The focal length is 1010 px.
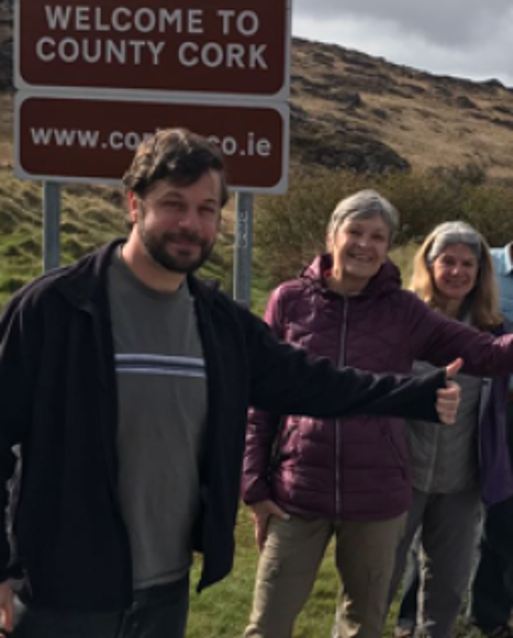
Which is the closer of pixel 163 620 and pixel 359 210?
pixel 163 620

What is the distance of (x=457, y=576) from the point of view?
3932mm

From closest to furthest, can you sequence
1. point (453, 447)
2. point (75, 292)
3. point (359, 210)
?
point (75, 292) → point (359, 210) → point (453, 447)

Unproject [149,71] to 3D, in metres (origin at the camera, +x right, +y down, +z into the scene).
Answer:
(-0.40, -0.95, 3.94)

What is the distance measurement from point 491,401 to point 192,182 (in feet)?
6.49

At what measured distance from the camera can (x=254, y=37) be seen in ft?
12.7

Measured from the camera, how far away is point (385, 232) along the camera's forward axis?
3.35 m

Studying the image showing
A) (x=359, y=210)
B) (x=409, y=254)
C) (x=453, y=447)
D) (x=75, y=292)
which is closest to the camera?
(x=75, y=292)

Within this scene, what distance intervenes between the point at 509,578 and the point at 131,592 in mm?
2592

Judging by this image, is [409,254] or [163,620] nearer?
[163,620]

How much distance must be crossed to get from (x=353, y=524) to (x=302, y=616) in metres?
1.54

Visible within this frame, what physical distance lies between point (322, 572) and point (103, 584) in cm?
303

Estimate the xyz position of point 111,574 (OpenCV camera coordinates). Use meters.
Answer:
(-0.35, 0.62, 2.49)

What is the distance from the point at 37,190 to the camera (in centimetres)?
2518

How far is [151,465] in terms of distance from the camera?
255 centimetres

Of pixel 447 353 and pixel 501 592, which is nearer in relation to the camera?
pixel 447 353

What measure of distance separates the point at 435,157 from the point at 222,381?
77194 mm

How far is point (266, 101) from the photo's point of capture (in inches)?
155

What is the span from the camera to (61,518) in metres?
2.47

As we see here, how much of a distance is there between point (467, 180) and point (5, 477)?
1274 inches

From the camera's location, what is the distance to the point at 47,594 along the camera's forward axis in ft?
8.10

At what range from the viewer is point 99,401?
2.45m

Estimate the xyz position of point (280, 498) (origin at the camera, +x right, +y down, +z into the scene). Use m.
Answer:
(0.08, 0.61, 3.44)
